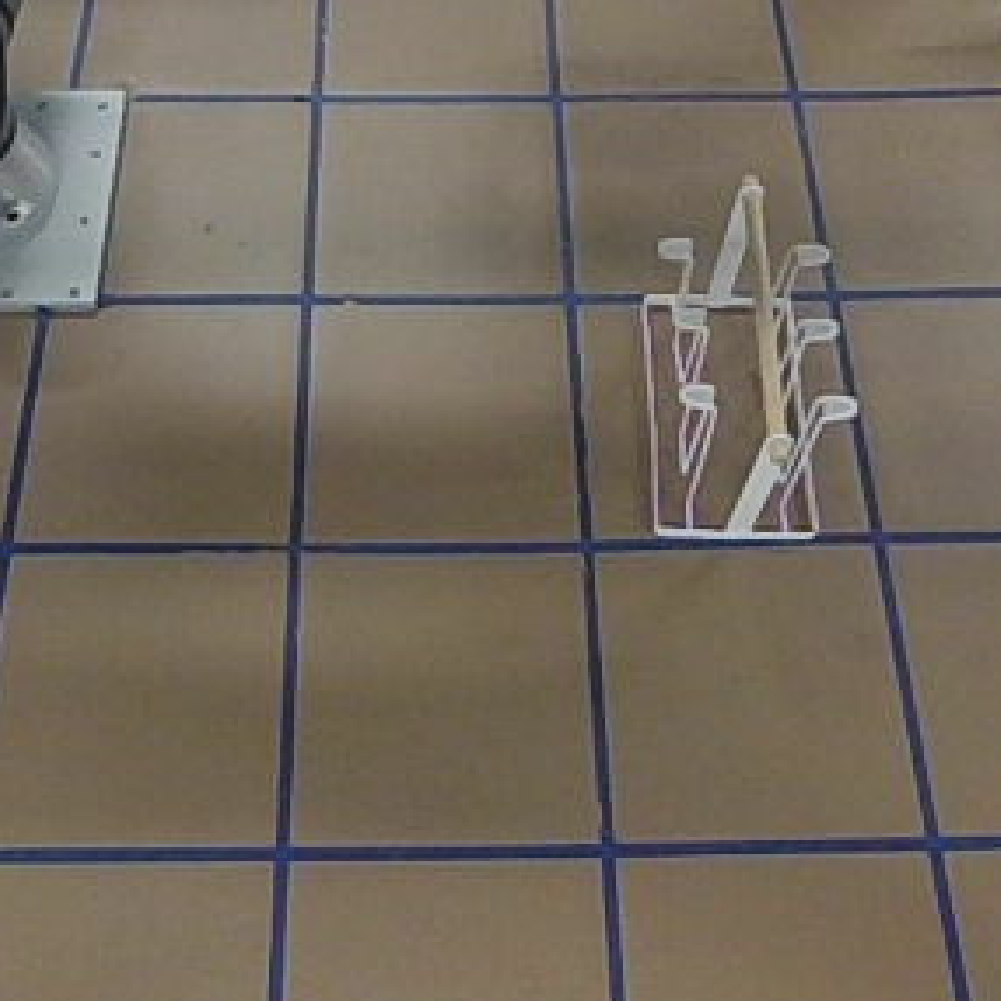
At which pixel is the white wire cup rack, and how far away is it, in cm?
(736, 418), 111.5 cm
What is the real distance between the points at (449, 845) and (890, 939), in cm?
31.8
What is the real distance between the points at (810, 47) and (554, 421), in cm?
51.6
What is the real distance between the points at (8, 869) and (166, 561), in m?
0.254
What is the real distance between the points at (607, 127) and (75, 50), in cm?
55.3
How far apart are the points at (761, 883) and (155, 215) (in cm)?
77.7
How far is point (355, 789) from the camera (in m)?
0.968
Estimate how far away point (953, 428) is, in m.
1.113
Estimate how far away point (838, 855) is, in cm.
94.0
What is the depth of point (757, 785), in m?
0.966
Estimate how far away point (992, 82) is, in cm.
130.1
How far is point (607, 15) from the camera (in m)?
1.351
